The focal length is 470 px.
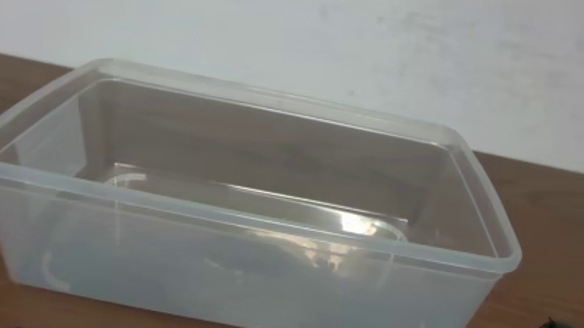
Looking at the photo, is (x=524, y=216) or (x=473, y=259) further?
(x=524, y=216)

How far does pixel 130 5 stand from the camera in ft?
1.896

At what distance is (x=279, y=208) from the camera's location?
0.429 metres

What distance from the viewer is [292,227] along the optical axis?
0.807 ft

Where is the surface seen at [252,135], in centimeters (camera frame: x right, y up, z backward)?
(-3.5, 2.5, -42.2)

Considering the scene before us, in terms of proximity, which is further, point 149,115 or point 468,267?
point 149,115

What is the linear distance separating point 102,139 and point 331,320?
0.861 ft

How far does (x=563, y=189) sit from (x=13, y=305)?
0.585 meters

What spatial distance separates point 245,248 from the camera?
25.9 cm

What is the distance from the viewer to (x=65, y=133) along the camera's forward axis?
1.156ft

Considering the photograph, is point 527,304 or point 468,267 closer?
point 468,267

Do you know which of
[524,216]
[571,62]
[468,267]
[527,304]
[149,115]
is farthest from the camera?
[571,62]

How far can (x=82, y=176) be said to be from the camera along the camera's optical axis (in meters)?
0.392

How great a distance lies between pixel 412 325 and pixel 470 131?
0.399 m

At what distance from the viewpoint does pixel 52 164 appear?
34.1 cm

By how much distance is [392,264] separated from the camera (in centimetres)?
25.3

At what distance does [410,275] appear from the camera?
258 millimetres

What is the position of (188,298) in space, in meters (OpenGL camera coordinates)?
(-0.065, -0.085, -0.290)

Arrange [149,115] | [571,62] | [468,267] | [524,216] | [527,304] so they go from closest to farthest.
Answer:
[468,267]
[527,304]
[149,115]
[524,216]
[571,62]

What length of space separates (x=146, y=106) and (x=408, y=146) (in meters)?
0.234

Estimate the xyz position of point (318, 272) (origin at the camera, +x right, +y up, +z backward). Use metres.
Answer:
(0.015, -0.062, -0.263)

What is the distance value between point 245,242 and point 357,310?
83mm

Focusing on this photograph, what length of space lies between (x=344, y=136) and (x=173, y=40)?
29.6 cm
